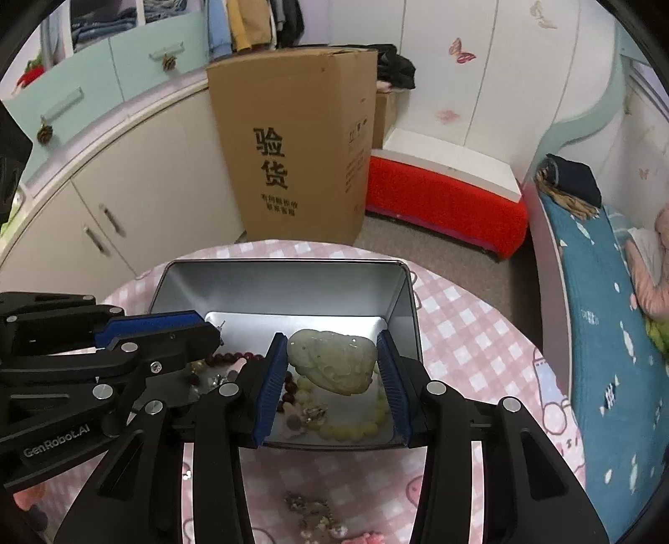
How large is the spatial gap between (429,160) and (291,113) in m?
0.624

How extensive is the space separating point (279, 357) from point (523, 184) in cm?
148.4

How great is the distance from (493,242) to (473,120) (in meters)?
0.605

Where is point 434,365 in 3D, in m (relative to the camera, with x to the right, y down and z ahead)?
(0.075, 0.062, 0.168)

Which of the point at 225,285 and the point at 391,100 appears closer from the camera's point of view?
the point at 225,285

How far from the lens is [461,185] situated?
35.94 inches

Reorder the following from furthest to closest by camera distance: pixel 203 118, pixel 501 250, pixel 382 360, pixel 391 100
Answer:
pixel 501 250
pixel 391 100
pixel 203 118
pixel 382 360

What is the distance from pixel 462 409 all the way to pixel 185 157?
2.896ft

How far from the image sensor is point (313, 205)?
2.744 feet

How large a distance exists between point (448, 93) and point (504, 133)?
0.338m

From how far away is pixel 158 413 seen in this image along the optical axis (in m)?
0.059

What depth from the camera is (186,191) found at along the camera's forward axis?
0.727m

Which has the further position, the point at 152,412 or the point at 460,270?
the point at 460,270

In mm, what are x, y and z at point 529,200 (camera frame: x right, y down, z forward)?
(965, -379, 934)

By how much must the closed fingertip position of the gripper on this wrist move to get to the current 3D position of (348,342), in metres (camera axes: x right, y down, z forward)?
(0.008, -0.007, -0.010)

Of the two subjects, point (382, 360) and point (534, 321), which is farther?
point (534, 321)

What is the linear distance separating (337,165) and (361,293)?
0.622 metres

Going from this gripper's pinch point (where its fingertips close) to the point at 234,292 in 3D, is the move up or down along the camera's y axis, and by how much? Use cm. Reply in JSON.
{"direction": "up", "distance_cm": 2.8}

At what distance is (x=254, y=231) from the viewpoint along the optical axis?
1.079 m

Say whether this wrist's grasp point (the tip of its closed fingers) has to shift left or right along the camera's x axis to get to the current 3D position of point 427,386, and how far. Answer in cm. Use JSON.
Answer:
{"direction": "right", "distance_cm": 3.0}

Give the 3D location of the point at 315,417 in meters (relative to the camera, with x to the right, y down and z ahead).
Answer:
(-0.009, 0.085, 0.142)

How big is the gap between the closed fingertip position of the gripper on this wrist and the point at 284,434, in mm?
69

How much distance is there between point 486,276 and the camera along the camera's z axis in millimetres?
1071

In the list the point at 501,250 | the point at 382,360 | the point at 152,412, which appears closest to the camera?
the point at 152,412

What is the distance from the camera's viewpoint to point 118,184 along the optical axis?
1.563 ft

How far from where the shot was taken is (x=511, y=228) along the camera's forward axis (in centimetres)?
92.5

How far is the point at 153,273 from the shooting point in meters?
0.220
